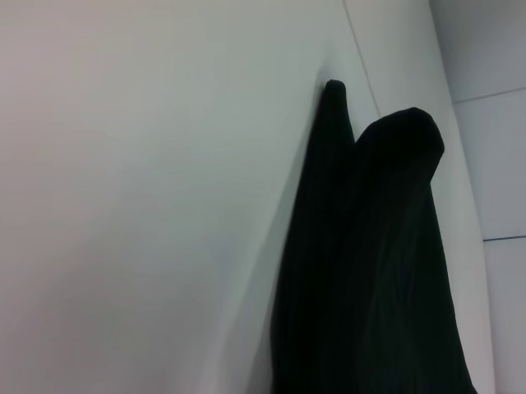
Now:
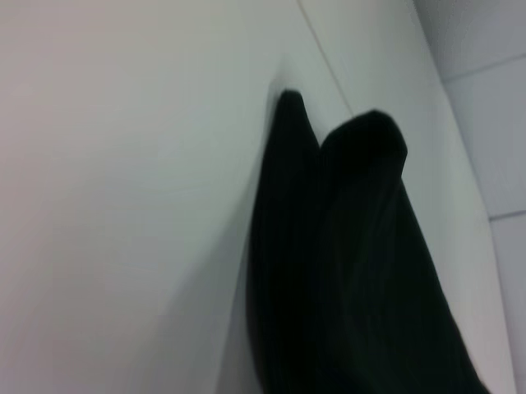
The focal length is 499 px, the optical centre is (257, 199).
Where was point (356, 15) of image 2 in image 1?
[386, 24]
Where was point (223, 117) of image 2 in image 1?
[282, 94]
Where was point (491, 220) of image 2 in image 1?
[484, 241]
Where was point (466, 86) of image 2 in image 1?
[474, 109]
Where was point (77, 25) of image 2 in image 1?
out of view
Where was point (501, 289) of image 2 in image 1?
[490, 309]
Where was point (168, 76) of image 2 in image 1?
[244, 48]
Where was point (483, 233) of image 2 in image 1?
[477, 253]
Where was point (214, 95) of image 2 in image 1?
[276, 73]
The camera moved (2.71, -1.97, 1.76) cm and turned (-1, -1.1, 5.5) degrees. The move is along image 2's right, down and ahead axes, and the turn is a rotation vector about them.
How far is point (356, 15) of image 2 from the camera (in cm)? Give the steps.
In image 1: (386, 24)
Lens distortion: small
Corrected for the turn = (386, 24) rotated by (1, 1.1, -5.5) degrees = (379, 1)
Parallax in x = 379 − 356 = 23 px
Pixels from centre = 379 − 257 = 122 px
Depth = (focal length × move right − pixels from centre × move ahead) / parallax = (499 × 2.71 − 122 × 1.76) / 23 = (1352.29 − 214.72) / 23 = 1137.57 / 23 = 49.5 cm
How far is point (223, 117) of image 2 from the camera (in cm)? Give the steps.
In image 1: (282, 94)
Lens distortion: small
Corrected for the turn = (282, 94) rotated by (1, 1.1, -5.5) degrees = (281, 82)
Parallax in x = 281 − 223 = 58 px
Pixels from centre = 281 − 257 = 24 px
Depth = (focal length × move right − pixels from centre × move ahead) / parallax = (499 × 2.71 − 24 × 1.76) / 58 = (1352.29 − 42.24) / 58 = 1310.05 / 58 = 22.6 cm
